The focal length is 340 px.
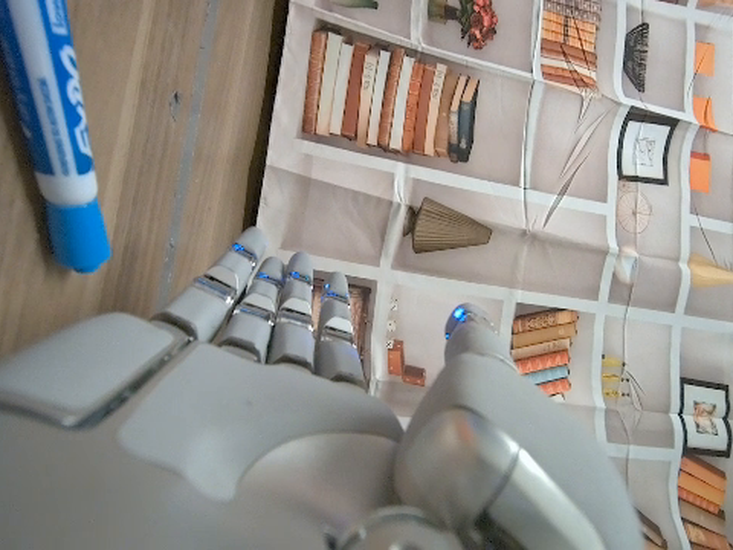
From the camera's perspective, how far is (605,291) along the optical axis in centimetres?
55.3

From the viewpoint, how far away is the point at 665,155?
0.59 m

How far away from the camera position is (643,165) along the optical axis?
1.903ft

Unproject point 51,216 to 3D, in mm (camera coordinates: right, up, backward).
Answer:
(-114, 19, -119)

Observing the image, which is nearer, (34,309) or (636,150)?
(34,309)

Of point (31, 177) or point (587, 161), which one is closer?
point (31, 177)

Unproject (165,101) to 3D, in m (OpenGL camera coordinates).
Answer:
(-0.121, 0.096, -0.203)

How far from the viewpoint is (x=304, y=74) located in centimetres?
47.1

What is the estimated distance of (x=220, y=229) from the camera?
35.6 cm

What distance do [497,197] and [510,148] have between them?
0.253 ft

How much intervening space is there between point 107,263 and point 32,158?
6.6cm

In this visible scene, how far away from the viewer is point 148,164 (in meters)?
0.19

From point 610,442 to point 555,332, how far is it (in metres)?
0.17

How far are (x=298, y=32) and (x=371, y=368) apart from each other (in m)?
0.44

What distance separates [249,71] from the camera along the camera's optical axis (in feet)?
1.25

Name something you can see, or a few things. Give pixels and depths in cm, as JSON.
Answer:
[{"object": "marker", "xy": [46, 107], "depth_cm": 10.3}]

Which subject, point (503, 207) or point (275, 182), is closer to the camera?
point (275, 182)

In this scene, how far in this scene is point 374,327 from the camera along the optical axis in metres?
0.49
